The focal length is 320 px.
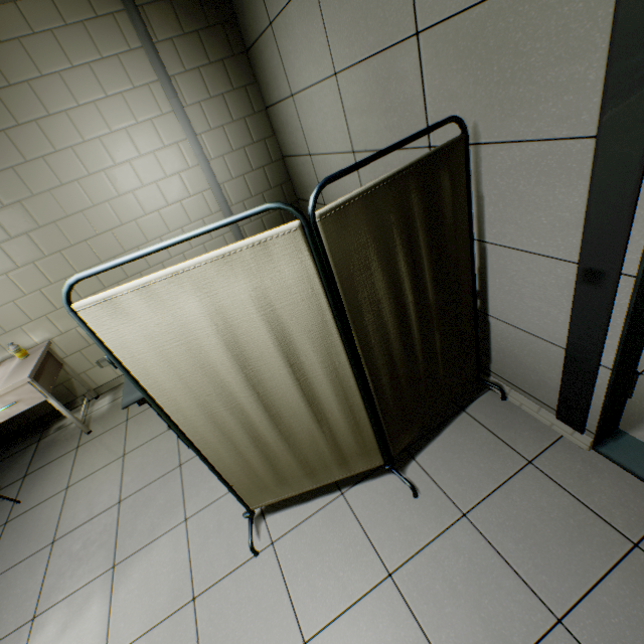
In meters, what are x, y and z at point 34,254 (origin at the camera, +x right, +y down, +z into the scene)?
(-2.77, -0.66, 3.11)

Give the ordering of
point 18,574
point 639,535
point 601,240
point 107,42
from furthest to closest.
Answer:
point 107,42 > point 18,574 > point 639,535 > point 601,240

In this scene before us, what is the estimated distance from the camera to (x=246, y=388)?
1.44 m

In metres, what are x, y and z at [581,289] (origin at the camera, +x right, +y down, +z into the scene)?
(1.12, -0.14, 1.39)

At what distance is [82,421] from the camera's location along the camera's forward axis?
331cm

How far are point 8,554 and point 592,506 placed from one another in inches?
154

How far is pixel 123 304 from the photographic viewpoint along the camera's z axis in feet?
3.83

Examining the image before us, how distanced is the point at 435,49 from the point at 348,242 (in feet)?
3.36

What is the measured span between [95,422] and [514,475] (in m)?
3.91

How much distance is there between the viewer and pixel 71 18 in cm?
262

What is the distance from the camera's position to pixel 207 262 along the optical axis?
1.14 m

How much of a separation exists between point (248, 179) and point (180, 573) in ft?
11.7

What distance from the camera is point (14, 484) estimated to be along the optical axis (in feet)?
10.0

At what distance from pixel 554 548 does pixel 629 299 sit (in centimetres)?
120

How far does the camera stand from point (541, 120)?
4.00 feet

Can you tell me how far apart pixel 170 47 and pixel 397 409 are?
12.1ft

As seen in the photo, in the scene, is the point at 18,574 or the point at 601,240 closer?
the point at 601,240

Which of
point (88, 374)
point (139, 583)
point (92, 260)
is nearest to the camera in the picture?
point (139, 583)

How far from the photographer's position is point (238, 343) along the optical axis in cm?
134

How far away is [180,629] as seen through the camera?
172cm

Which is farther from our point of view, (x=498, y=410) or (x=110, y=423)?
(x=110, y=423)

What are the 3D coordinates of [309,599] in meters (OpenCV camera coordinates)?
(-0.06, 1.43, 1.66)

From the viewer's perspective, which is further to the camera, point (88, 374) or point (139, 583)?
point (88, 374)
